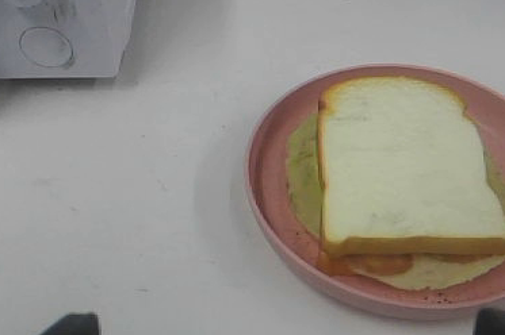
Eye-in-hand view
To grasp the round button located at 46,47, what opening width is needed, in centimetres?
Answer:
3.5 centimetres
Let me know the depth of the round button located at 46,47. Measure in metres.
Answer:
0.485 metres
